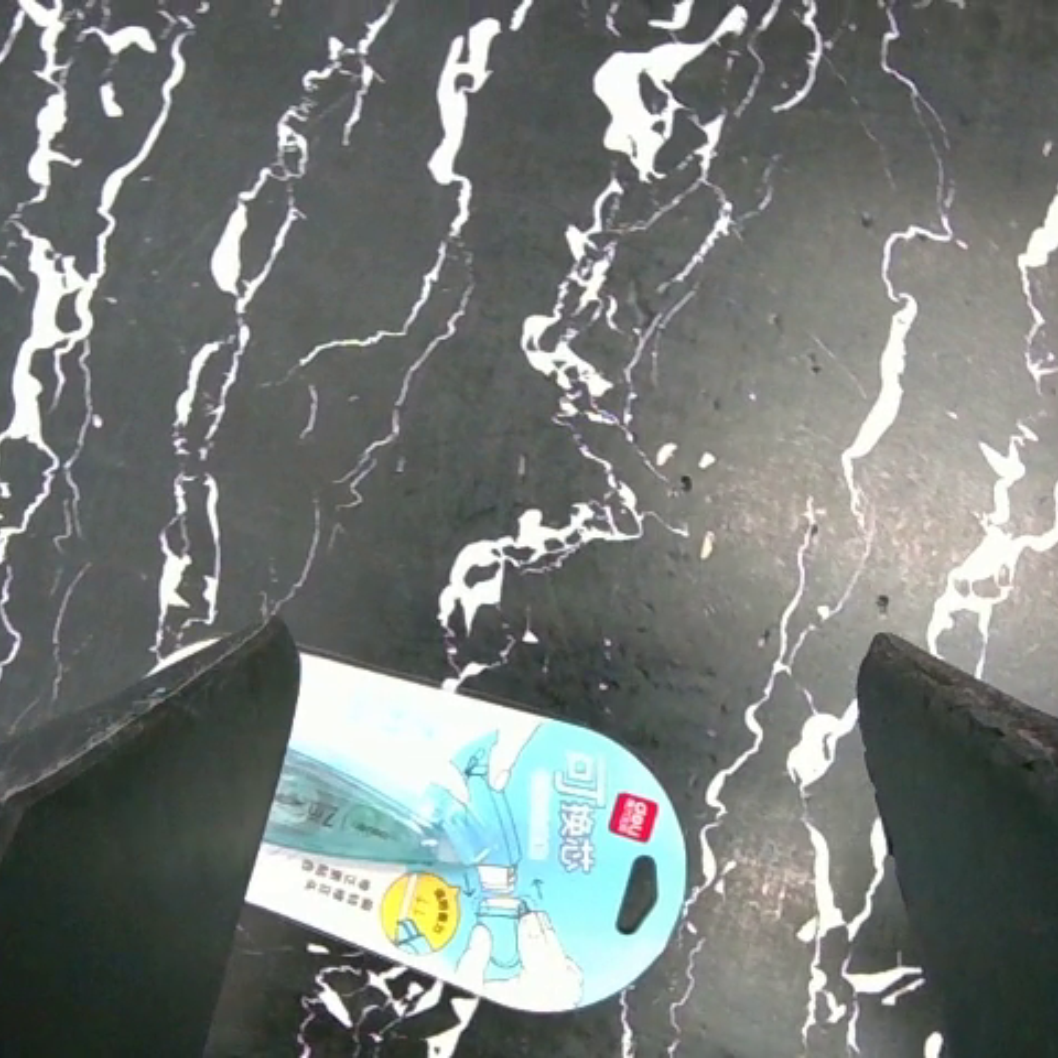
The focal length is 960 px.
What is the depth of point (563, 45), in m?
0.283
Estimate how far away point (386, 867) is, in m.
0.269
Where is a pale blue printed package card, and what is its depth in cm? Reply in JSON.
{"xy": [468, 827], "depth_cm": 26.8}
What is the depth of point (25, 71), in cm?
29.8
